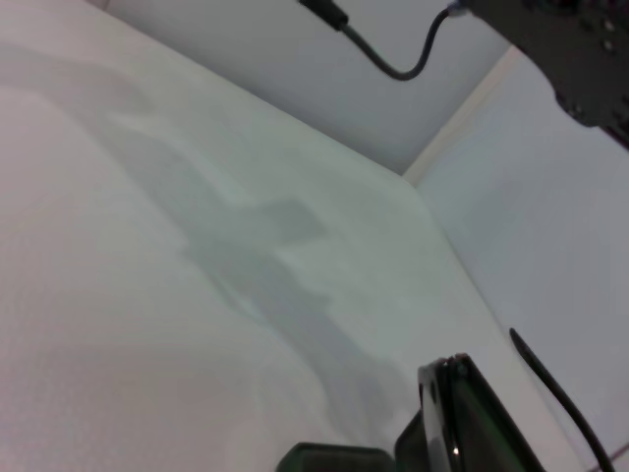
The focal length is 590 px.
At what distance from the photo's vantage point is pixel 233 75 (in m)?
0.606

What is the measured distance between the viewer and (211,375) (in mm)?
305

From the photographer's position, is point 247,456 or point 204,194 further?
point 204,194

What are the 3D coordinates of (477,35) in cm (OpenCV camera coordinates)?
(16.3, -21.1, 62.8)

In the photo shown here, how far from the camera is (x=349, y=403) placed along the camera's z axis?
351 millimetres

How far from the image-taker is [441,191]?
660 millimetres

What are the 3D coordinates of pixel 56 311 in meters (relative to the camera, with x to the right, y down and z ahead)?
(-0.123, 0.034, 0.278)

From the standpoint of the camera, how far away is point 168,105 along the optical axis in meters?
0.504

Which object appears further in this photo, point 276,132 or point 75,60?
point 276,132

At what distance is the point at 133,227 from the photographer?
354 millimetres

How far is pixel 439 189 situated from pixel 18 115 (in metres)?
0.434

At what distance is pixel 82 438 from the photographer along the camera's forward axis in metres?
0.242

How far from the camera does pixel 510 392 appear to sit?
18.72 inches

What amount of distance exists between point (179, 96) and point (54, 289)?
0.284 meters

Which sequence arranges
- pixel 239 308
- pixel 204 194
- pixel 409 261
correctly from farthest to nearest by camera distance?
1. pixel 409 261
2. pixel 204 194
3. pixel 239 308

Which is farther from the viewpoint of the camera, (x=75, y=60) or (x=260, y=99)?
(x=260, y=99)

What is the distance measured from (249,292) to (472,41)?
1.338ft

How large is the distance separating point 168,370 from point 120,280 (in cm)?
5.8

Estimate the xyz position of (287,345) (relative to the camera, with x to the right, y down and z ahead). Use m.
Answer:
(-0.020, 0.065, 0.357)

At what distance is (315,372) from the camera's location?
1.162 feet

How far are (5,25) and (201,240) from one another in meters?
0.228

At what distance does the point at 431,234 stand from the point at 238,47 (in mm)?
274

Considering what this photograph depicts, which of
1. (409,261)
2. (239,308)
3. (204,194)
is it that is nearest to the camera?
(239,308)
